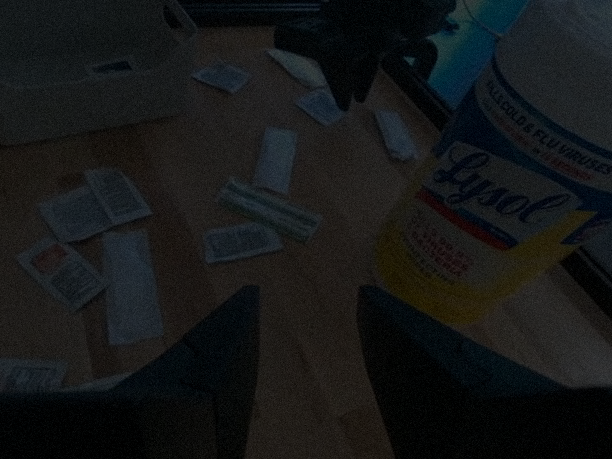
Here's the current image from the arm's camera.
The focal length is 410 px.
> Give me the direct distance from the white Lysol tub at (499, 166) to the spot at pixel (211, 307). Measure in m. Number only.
0.200
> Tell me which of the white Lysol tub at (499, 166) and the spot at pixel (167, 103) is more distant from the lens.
spot at pixel (167, 103)
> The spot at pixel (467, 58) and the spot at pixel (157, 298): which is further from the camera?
spot at pixel (467, 58)
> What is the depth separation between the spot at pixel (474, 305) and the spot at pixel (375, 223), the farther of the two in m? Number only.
0.088
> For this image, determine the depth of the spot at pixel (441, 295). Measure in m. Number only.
0.290
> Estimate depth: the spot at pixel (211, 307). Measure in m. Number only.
0.287
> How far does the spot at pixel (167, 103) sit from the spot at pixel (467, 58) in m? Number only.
2.724
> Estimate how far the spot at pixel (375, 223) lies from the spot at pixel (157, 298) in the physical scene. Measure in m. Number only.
0.200
